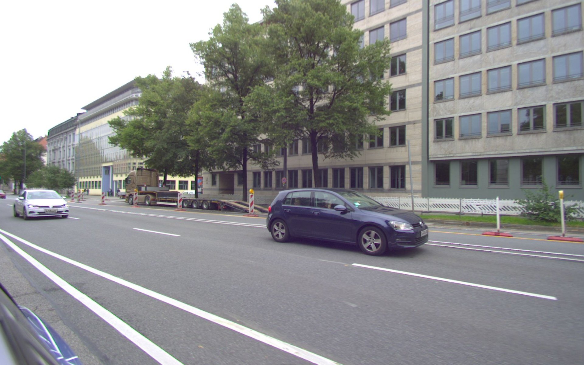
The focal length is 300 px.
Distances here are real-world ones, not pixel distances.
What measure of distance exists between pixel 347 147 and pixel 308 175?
8235 mm

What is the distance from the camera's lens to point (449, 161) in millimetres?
23688

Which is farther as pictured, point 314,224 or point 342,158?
point 342,158

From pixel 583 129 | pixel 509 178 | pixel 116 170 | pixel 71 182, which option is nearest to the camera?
pixel 583 129

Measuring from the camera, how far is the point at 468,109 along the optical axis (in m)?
22.5

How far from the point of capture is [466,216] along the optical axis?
1739 centimetres

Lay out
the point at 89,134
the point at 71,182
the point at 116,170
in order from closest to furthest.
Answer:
1. the point at 71,182
2. the point at 116,170
3. the point at 89,134

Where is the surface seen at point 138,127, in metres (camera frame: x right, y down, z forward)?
(-16.77, -5.85, 34.18)

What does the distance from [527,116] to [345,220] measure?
2472cm

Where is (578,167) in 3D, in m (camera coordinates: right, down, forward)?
(21.62, -0.98, 22.53)

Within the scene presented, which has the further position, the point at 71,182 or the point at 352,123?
the point at 71,182

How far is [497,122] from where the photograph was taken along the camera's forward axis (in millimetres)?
25843

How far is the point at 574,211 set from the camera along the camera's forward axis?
1452cm

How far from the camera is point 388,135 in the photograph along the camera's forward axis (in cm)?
2656

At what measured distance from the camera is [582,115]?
22.7 metres

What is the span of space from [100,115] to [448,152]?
79772 millimetres

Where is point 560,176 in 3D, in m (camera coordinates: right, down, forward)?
(17.53, -0.30, 19.51)

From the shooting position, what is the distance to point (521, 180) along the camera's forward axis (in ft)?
67.6

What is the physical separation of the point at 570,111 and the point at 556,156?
5.37 m

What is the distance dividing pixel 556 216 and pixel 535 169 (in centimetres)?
1210

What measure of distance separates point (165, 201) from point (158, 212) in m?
10.8

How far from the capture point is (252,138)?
2860 centimetres

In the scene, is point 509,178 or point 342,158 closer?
point 509,178
